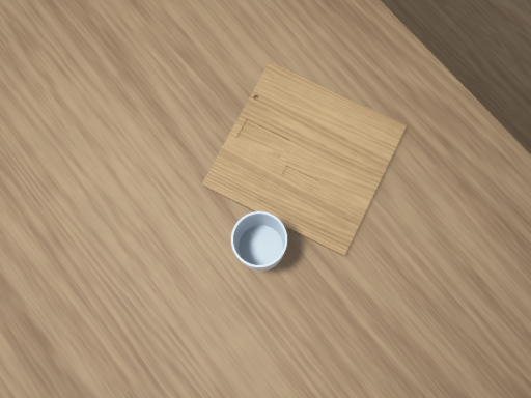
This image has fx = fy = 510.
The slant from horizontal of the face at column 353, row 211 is 0 degrees.
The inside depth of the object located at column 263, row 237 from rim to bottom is 8 cm.
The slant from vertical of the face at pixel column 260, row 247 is 90 degrees.
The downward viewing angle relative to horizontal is 78 degrees.
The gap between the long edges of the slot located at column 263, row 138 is 3 cm.
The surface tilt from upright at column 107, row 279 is 90 degrees.
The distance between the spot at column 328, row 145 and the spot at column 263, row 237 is 15 cm.
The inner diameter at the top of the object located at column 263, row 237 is 6 cm.
